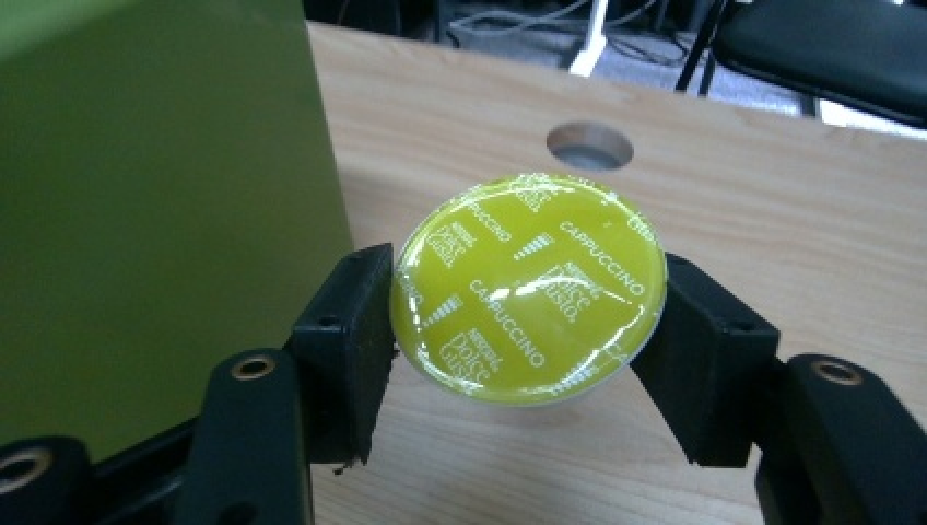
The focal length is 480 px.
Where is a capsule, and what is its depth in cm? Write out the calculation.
Location: (530, 287)
Edges: (396, 272), (661, 305)
Span in the image = sqrt((661 - 396)^2 + (305 - 272)^2) = 267 px
Real span ≈ 4.9 cm
Depth = focal length * real span / span in the image = 480 * 4.9 / 267 = 8.8 cm
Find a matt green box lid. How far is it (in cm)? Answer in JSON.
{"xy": [154, 219], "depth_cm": 11.1}
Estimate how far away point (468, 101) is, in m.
0.31
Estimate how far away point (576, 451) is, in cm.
15.8
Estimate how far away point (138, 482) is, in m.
0.06
